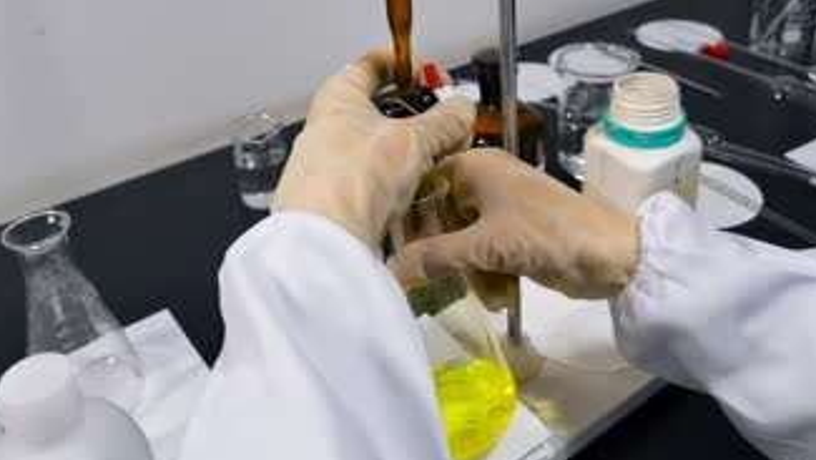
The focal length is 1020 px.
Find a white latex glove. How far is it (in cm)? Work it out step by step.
Position in the image: (523, 232)
Endpoints: (405, 247), (638, 250)
Size in the image = √((638 - 405)² + (250 - 247)²) = 233 px
Actual size ≈ 12.4 cm
Depth = focal length × actual size / size in the image = 1020 × 12.4 / 233 = 54.3 cm
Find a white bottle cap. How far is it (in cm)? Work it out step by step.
Position in the image: (41, 398)
Endpoints: (21, 438), (61, 355)
Size in the image = √((61 - 21)² + (438 - 355)²) = 92 px
Actual size ≈ 3.9 cm
Depth = focal length × actual size / size in the image = 1020 × 3.9 / 92 = 43.2 cm
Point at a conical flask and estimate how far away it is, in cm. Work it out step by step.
Position in the image: (71, 310)
Endpoints: (21, 219), (129, 410)
Size in the image = √((129 - 21)² + (410 - 219)²) = 219 px
Actual size ≈ 13.3 cm
Depth = focal length × actual size / size in the image = 1020 × 13.3 / 219 = 61.9 cm
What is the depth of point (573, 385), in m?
0.589
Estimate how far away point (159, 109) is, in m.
0.840
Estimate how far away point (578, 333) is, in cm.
62.3
